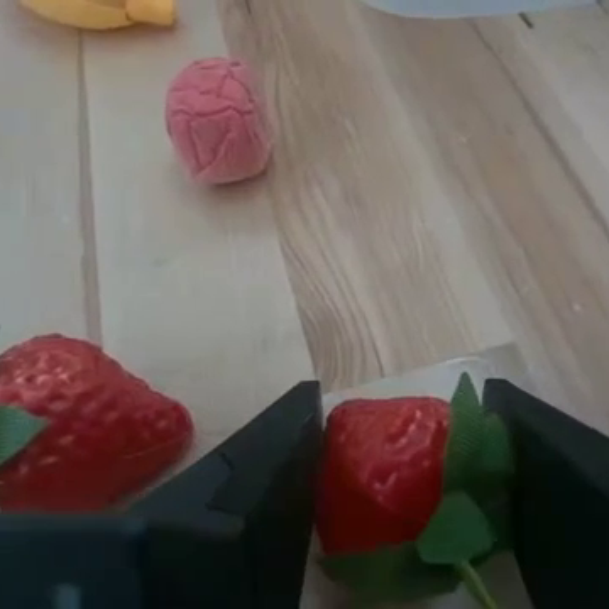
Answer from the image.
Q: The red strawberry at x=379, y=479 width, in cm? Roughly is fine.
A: 2
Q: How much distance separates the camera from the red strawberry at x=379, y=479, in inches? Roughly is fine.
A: 3
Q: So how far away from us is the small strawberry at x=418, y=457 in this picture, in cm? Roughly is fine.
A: 9
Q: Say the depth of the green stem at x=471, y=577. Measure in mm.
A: 91
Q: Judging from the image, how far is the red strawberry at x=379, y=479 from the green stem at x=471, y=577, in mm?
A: 25
